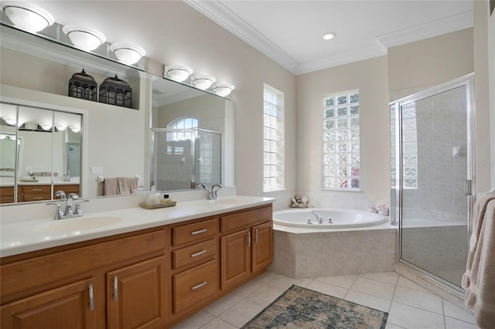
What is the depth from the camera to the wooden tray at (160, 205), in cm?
200.4
